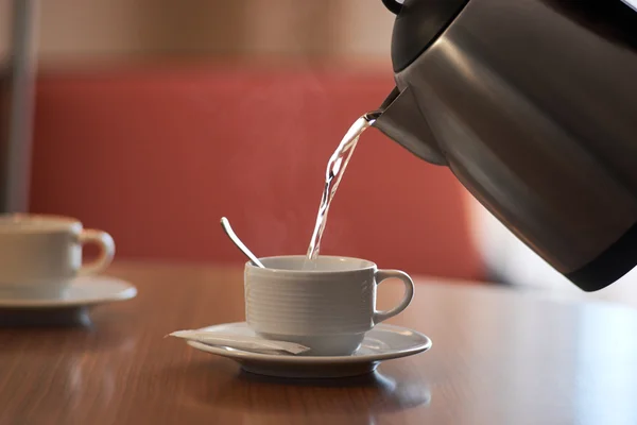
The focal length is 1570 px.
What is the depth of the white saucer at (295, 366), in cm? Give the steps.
Edges: (188, 343), (432, 346)
Real span ≈ 15.2 cm
Span in pixels = √((432 - 188)² + (346 - 343)²) = 244 px
Depth = focal length × real span / span in pixels = 1570 × 15.2 / 244 = 97.8 cm
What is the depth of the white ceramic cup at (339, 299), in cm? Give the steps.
Edges: (243, 296), (413, 296)
Real span ≈ 10.7 cm
Span in pixels = 413 - 243 = 170 px
Depth = focal length × real span / span in pixels = 1570 × 10.7 / 170 = 98.8 cm
